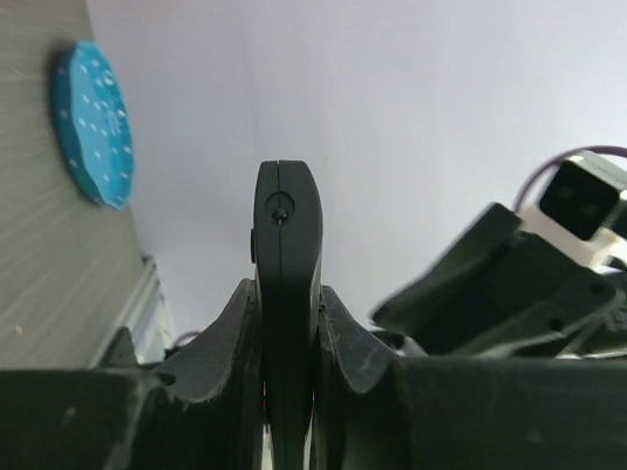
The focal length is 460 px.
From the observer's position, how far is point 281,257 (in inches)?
3.55

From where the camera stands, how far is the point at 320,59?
2.263 ft

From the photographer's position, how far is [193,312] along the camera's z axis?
0.81m

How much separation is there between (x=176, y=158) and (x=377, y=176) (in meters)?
0.33

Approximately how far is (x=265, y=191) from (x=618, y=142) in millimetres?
897

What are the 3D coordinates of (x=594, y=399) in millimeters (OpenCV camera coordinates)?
(20, 12, 34)

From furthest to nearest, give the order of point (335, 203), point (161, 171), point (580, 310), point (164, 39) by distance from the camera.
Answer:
point (335, 203) > point (161, 171) > point (164, 39) > point (580, 310)

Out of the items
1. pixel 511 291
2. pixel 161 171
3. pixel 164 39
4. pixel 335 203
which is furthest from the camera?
pixel 335 203

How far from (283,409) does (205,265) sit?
0.70m

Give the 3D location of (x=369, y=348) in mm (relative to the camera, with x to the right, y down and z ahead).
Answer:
(11, 21, 87)

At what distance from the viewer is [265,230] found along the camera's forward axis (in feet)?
0.30

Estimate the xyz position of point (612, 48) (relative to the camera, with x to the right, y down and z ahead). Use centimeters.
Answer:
(47.8, -29.8, 74.2)

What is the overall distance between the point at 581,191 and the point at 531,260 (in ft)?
0.16

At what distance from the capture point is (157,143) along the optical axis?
69.3 centimetres

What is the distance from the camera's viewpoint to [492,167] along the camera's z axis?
785 mm

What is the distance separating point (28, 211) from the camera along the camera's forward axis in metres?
0.38

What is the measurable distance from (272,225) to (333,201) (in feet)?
2.23

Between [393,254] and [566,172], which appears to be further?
[393,254]

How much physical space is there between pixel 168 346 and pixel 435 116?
1.941 ft

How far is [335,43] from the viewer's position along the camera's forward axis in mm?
685

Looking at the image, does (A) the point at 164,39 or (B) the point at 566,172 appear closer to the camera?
(B) the point at 566,172

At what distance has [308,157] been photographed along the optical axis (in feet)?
2.42

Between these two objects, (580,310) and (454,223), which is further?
(454,223)
